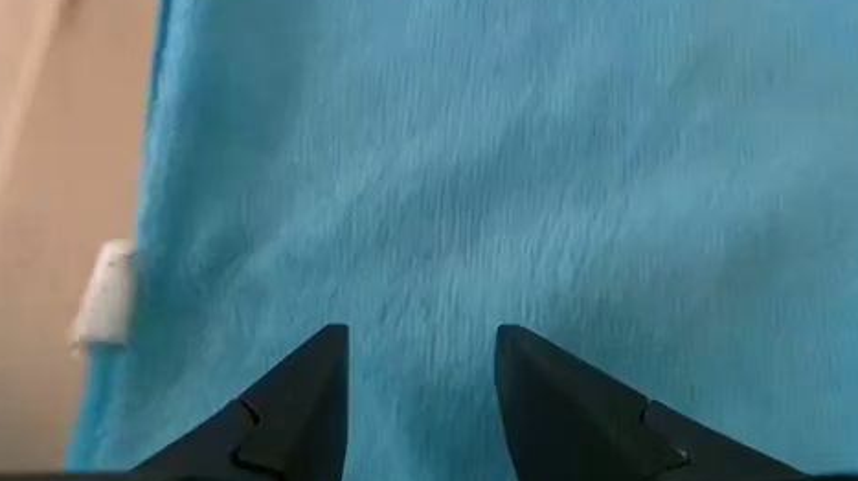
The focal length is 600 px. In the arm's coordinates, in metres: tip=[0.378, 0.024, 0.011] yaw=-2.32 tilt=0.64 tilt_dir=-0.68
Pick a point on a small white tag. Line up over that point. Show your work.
Small white tag: pixel (111, 290)
Spot straight below the gripper: (429, 368)
Error right in the picture ≈ -0.074 m
Error up in the picture ≈ 0.018 m
Picture right, in the arm's axes = (cos(yaw), sin(yaw)) = (cos(-2.32), sin(-2.32)) = (-0.681, -0.732)
Picture up, in the arm's axes = (-sin(yaw), cos(yaw)) = (0.732, -0.681)
Move = error right × picture right + error up × picture up = -0.074 × (-0.681, -0.732) + 0.018 × (0.732, -0.681) = (0.064, 0.042) m
New position = tip + move = (0.378, 0.024) + (0.064, 0.042) = (0.442, 0.066) m
Length of the move = √(0.064² + 0.042²) = 0.077 m
Lined up before moving (within 0.02 m)? 0.077 ≥ 0.02, so no
